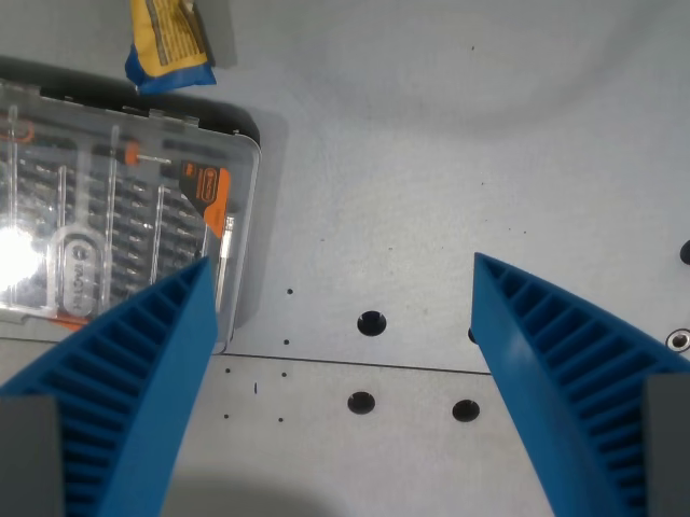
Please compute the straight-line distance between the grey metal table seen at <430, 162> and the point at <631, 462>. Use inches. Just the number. 11.0
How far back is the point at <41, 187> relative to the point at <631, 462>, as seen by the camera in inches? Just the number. 9.7
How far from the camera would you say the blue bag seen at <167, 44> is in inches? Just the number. 12.1
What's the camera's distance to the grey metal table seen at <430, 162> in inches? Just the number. 14.2
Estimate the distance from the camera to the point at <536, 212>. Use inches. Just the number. 14.8
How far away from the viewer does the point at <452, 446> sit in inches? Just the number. 17.6
